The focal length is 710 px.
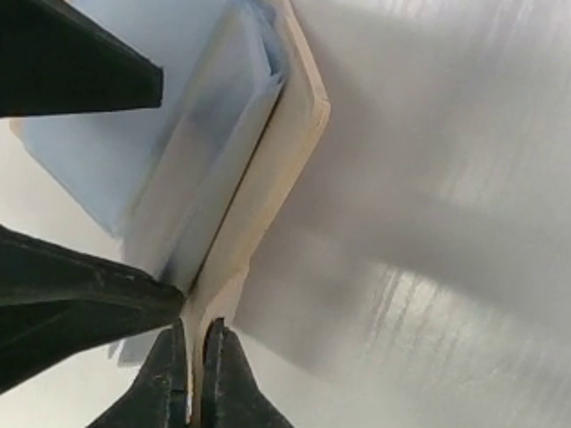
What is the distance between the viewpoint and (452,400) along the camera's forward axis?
195mm

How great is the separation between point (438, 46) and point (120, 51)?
0.279 ft

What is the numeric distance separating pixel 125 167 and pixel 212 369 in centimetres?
12.7

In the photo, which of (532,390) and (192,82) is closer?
(532,390)

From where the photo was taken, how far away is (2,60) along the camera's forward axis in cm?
18.4

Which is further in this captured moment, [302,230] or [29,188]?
[29,188]

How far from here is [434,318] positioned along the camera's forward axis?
19.5cm

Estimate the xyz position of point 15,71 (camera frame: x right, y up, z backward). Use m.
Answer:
(-0.073, 0.039, -0.189)

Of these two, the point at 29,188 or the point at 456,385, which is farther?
the point at 29,188

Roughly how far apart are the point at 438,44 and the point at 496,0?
0.055 feet

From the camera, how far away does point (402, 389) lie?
0.664 feet

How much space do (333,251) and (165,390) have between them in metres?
0.109

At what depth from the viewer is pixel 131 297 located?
6.23 inches

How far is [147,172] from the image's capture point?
0.734 feet

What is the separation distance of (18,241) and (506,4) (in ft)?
0.416

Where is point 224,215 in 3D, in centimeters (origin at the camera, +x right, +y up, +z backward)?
(-1.5, -0.1, -16.8)

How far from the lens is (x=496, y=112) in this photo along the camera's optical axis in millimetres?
182

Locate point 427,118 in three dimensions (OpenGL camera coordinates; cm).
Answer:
(3.7, 2.5, -19.1)

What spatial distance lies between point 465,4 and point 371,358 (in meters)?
0.099

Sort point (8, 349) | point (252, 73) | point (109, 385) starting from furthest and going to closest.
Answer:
1. point (109, 385)
2. point (252, 73)
3. point (8, 349)

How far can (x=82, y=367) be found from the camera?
0.891ft

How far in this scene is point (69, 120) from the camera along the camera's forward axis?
243 mm

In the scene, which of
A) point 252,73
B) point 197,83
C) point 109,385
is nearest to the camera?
point 252,73
